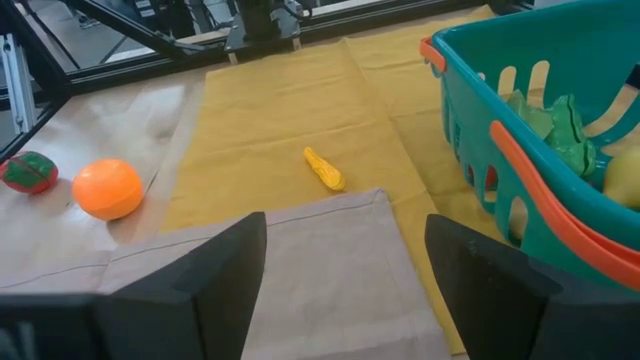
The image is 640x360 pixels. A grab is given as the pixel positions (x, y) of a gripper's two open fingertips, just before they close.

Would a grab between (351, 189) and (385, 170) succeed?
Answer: No

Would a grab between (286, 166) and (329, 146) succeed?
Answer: Yes

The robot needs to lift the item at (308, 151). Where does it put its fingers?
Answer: [[305, 179], [337, 161]]

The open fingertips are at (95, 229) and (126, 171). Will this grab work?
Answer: Yes

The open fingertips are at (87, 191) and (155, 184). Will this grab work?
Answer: Yes

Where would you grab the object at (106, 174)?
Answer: [[75, 222], [151, 173]]

